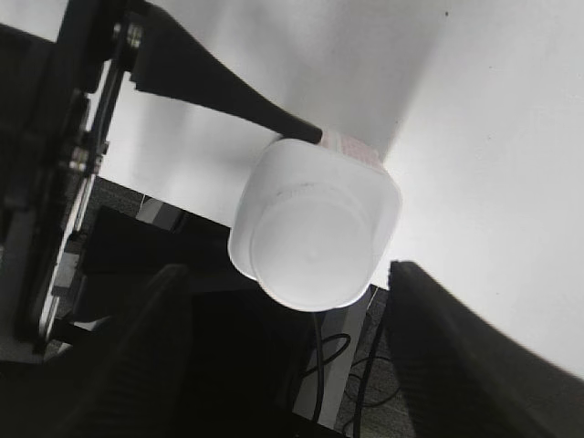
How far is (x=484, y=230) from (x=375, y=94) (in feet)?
0.331

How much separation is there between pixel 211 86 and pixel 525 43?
16.8cm

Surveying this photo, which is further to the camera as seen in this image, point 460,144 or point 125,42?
point 460,144

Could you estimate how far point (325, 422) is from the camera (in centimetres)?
60.3

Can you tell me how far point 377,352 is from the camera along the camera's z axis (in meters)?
1.036

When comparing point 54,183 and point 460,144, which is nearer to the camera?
point 54,183

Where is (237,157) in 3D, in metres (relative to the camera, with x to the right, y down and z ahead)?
(-0.033, -0.027, 0.264)

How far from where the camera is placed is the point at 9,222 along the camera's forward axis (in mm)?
130

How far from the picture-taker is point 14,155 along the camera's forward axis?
0.389 ft

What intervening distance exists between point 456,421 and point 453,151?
191 millimetres

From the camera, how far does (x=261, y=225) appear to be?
0.142 metres

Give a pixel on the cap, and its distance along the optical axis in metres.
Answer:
[314, 241], 0.140 metres

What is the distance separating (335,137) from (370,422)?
1091 millimetres

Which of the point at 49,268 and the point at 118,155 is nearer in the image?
the point at 49,268

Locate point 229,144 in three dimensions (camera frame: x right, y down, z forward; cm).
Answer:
(-3.8, -3.4, 26.2)

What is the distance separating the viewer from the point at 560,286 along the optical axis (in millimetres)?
264

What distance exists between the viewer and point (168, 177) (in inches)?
10.81

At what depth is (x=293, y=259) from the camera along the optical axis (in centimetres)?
14.2
